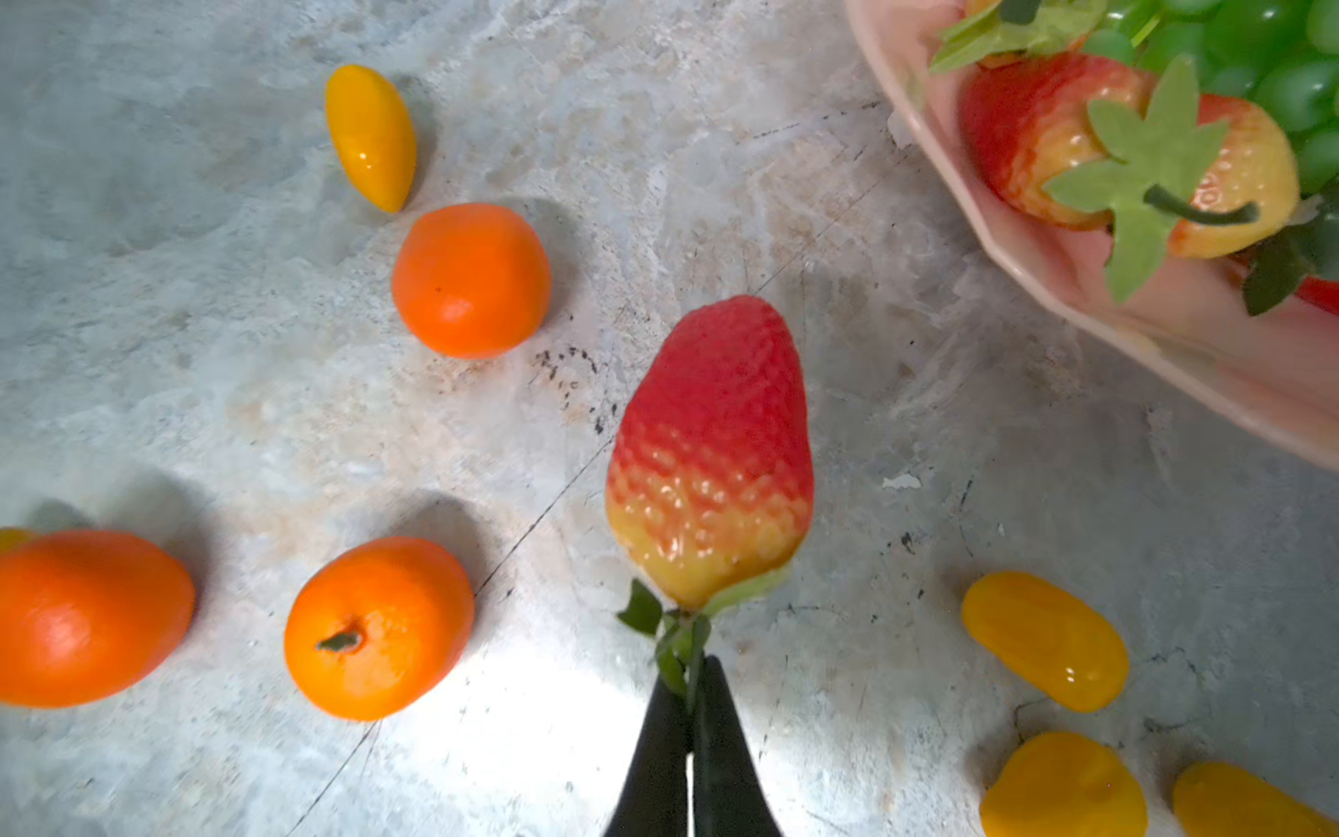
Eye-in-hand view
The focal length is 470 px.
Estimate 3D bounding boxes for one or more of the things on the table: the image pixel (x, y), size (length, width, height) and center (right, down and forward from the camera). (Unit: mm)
1. yellow oval fruit: [371, 127]; [37, 21, 21]; [-91, -79, 150] mm

